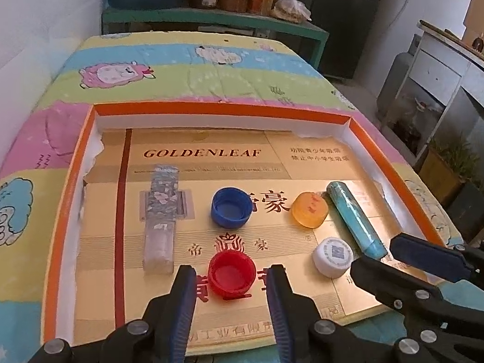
Which has the larger distance to the camera, the red cap located at (232, 272) or the blue cap located at (230, 205)?
Answer: the blue cap
the blue cap located at (230, 205) how wide
Answer: 3.0 cm
the red cap located at (232, 272) how wide
Answer: 3.0 cm
